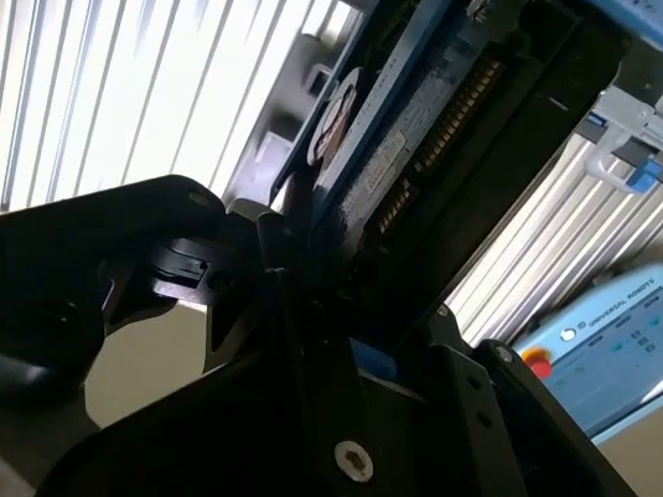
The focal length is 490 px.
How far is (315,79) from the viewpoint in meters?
0.41

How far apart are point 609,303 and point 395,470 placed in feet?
1.77

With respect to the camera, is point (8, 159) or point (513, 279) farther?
point (513, 279)

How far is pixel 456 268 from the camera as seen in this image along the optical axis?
4.17 inches

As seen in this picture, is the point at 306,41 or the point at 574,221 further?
the point at 574,221

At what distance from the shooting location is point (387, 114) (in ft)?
0.41

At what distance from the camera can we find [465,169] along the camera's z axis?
0.321 ft

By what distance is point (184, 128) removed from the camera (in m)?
0.46

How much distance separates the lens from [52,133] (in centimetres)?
45.4

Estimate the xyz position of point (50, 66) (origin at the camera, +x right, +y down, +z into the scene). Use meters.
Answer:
(-0.248, -0.161, 0.423)

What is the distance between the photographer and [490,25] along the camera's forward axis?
0.312 feet

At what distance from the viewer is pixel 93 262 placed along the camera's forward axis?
0.267ft

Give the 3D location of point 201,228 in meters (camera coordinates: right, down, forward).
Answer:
(-0.028, -0.004, 0.107)

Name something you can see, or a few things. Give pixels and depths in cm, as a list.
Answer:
- tablet-like pendant [621, 347]: 57.2 cm

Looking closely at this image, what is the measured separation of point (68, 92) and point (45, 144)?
6.1 cm

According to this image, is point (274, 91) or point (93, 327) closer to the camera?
point (93, 327)

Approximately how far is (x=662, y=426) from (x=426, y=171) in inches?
93.21

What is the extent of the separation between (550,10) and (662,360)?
2.100ft
